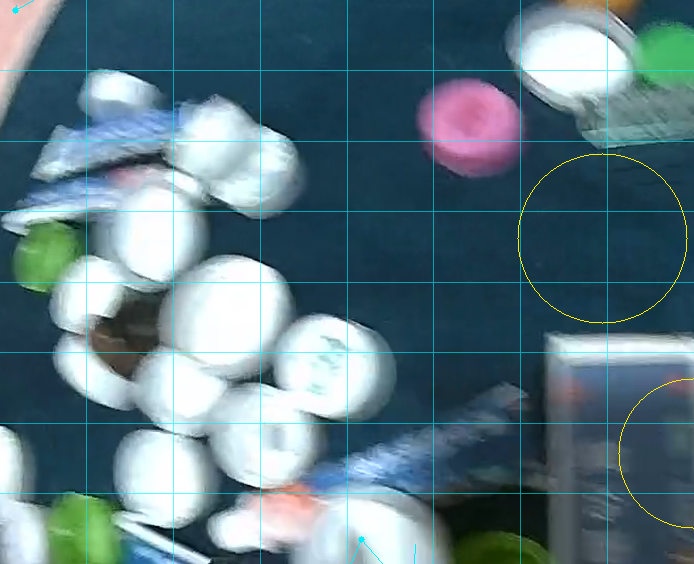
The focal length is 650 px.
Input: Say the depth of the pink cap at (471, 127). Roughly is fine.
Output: 191 millimeters
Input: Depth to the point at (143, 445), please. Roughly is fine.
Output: 204 millimeters
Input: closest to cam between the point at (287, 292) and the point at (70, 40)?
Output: the point at (287, 292)
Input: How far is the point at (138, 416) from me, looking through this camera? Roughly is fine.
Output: 214 millimeters
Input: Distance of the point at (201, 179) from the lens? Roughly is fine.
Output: 221 millimeters
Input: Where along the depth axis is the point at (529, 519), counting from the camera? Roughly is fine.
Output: 157 millimeters
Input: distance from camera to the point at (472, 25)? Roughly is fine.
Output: 215 millimeters
